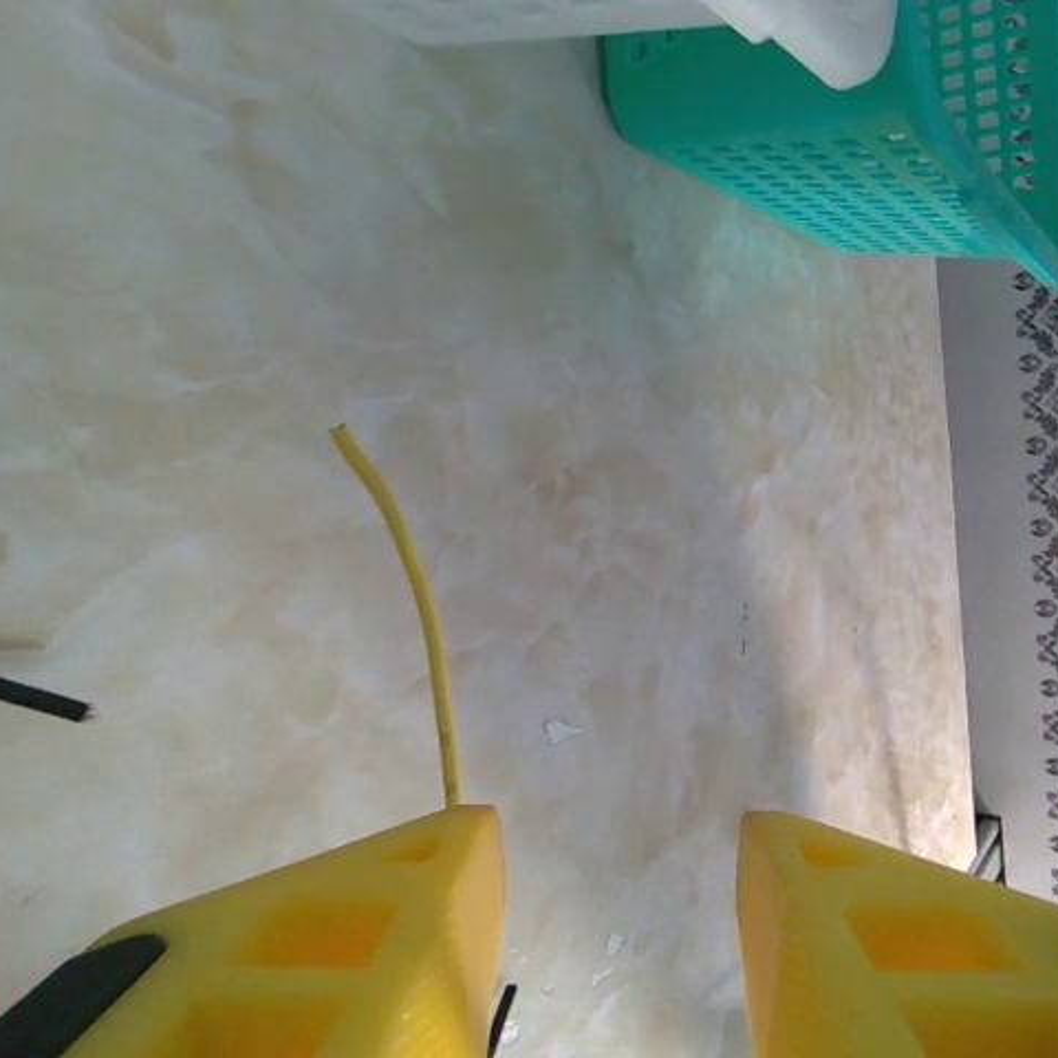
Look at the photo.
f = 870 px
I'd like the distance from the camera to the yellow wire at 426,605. Approximately 20.7 cm
